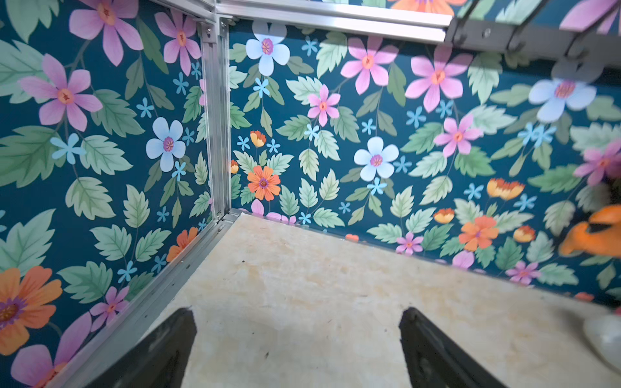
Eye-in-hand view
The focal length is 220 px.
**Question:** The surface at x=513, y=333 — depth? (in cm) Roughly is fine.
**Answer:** 36 cm

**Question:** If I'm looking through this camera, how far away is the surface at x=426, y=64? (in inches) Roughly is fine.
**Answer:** 14 in

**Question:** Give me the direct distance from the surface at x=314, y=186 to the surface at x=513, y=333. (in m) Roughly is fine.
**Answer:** 0.42 m

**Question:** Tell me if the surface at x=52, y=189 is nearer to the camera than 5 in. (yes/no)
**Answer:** no

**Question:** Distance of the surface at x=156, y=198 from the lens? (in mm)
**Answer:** 383 mm

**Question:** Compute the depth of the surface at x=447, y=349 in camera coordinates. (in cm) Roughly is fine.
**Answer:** 7 cm

